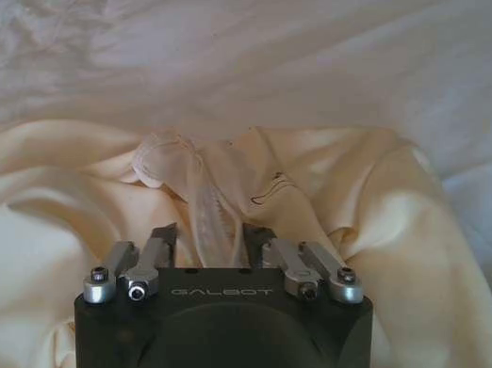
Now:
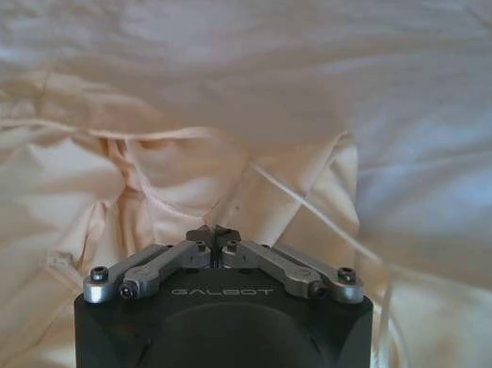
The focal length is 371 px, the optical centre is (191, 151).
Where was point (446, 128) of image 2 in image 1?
out of view
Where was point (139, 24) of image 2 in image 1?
[108, 52]
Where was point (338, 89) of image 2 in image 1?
[375, 69]
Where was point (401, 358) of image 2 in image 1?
out of view
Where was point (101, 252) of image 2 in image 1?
out of view
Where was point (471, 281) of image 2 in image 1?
out of view
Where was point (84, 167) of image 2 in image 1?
[43, 261]
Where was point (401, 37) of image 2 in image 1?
out of view
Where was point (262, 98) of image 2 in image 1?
[275, 104]
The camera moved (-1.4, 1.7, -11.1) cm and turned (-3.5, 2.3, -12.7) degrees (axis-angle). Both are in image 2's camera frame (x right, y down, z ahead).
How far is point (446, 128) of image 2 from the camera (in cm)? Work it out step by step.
Same point in image 1: out of view, so can't triangulate
Depth ~ 34.5 cm
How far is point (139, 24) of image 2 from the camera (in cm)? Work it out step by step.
Same point in image 1: (108, 52)
Lens distortion: small
With the camera's turn undone = (108, 52) rotated by (3.5, -2.3, 12.7) degrees = (118, 8)
Parallax in x = 118 - 139 = -21 px
Pixels from centre = 118 - 191 = -73 px
Depth = (focal length * move right - pixels from centre * move ahead) / parallax = (371 * (-1.4) - (-73) * (-11.1)) / (-21) = (-519.4 - 810.3) / (-21) = -1329.7 / (-21) = 63.3 cm
